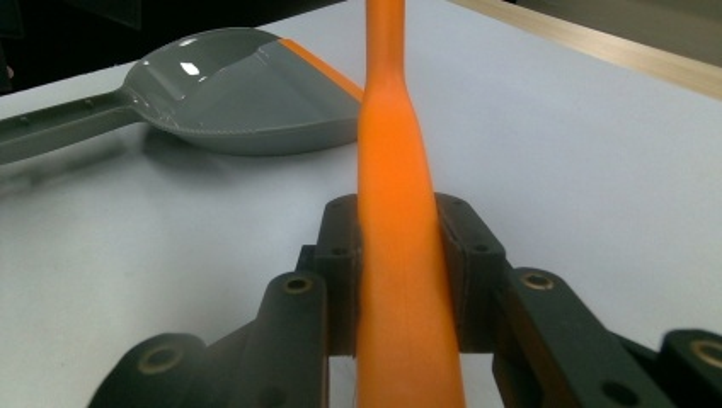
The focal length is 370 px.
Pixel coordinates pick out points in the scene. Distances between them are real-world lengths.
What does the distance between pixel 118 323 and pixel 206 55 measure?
0.235 m

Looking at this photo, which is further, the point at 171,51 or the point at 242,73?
the point at 242,73

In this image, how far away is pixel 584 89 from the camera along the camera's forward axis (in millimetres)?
268

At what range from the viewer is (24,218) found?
21.1 centimetres

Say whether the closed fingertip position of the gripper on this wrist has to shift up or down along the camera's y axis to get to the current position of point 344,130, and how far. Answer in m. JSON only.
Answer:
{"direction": "up", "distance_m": 0.051}

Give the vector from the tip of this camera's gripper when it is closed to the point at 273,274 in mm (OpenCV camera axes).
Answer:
(-50, 27, 62)

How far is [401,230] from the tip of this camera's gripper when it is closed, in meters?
0.027

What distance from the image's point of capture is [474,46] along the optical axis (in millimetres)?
328

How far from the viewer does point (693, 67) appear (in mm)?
316

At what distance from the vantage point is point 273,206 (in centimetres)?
20.5

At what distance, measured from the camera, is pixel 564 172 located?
0.209m

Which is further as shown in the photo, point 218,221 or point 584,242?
point 218,221

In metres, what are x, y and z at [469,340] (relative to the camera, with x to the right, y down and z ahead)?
(0.023, 0.029, 0.077)

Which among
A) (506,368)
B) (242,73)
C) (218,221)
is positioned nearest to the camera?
(506,368)

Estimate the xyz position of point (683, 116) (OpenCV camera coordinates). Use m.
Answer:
(0.209, -0.056, 0.238)

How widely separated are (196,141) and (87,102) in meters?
0.073

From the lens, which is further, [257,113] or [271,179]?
[257,113]

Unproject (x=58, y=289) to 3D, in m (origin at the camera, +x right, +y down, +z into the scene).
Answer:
(-0.144, 0.042, 0.175)

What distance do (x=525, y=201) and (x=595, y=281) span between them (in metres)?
0.052

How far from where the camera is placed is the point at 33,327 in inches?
6.40

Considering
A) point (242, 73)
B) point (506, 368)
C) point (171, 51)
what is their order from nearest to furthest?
1. point (506, 368)
2. point (171, 51)
3. point (242, 73)

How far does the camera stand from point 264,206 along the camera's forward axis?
206mm

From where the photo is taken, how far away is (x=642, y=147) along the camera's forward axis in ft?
0.721

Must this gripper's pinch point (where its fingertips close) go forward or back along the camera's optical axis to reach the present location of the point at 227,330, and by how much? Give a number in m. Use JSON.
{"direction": "forward", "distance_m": 0.043}

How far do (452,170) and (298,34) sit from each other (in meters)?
0.248

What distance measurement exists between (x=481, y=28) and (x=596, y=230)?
0.833 feet

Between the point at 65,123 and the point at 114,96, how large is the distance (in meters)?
0.032
